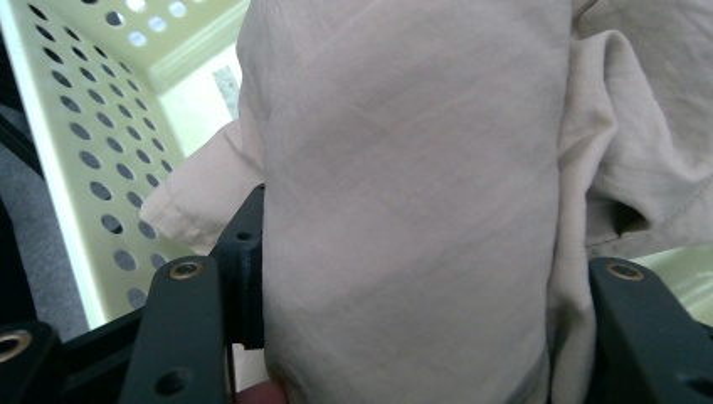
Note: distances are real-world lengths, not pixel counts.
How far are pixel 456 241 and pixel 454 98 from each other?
0.024m

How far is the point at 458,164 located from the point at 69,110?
163mm

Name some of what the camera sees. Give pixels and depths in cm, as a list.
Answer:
- basket wall [93, 159]: 14.3 cm

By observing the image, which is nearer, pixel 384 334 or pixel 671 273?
pixel 384 334

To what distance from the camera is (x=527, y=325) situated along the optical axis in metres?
0.065

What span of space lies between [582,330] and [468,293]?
24 millimetres

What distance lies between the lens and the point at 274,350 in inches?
2.90

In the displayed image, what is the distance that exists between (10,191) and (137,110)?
1371mm

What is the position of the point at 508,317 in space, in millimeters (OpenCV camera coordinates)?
(26, 20, 63)

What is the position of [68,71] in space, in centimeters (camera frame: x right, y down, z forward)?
(-13.1, -5.9, 16.4)

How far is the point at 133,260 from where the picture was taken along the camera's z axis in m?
0.129

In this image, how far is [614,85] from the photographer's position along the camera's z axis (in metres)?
0.078

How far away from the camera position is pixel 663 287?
2.68 inches

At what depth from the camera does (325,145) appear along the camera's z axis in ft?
0.219

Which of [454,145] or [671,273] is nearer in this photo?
[454,145]

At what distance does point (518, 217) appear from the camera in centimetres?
6.3

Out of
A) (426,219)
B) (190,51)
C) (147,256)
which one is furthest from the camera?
(190,51)

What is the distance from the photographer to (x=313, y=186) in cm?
6.9
